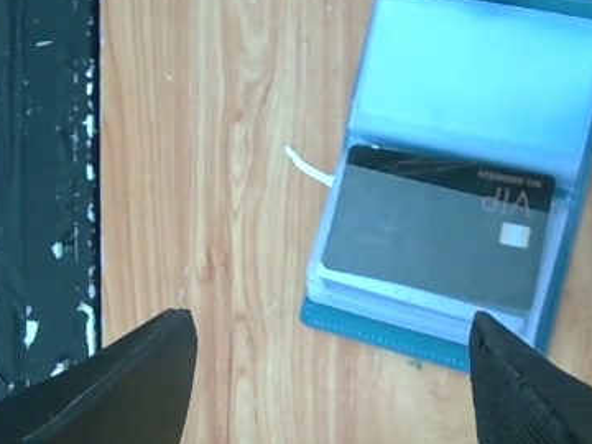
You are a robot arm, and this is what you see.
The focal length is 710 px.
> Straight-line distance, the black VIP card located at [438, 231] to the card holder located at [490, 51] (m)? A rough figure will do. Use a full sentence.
As the crow flies, the black VIP card located at [438, 231] to the card holder located at [490, 51] is 0.07m.
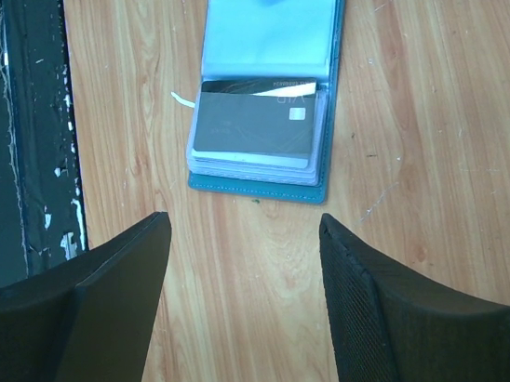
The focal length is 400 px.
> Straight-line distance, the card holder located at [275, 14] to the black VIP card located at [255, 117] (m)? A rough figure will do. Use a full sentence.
As the crow flies, the card holder located at [275, 14] to the black VIP card located at [255, 117] is 0.07m.
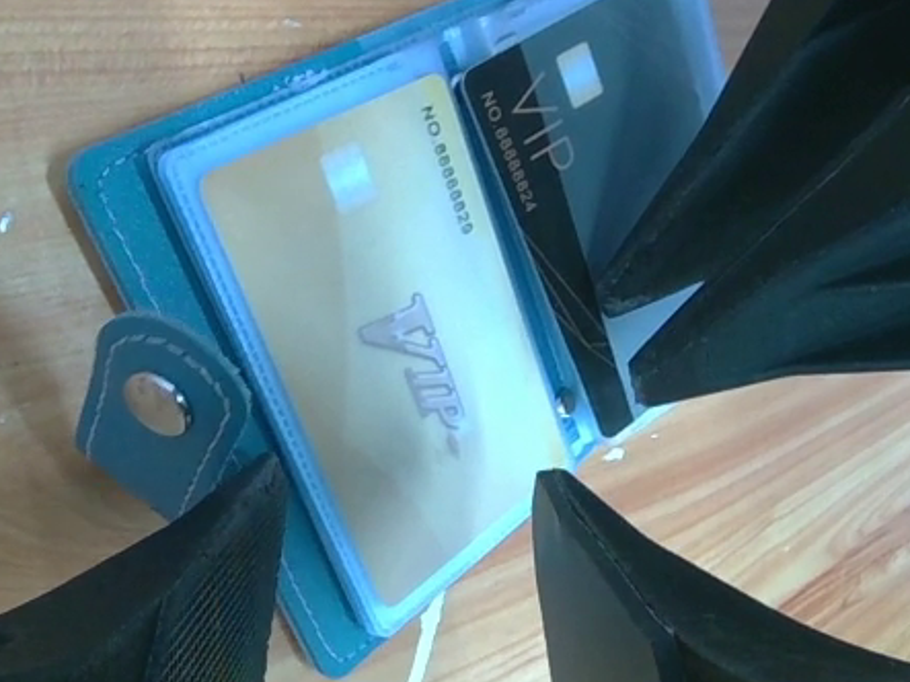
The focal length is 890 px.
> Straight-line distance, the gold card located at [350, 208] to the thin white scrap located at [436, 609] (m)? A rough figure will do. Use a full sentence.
As the crow flies, the gold card located at [350, 208] to the thin white scrap located at [436, 609] is 0.09m.
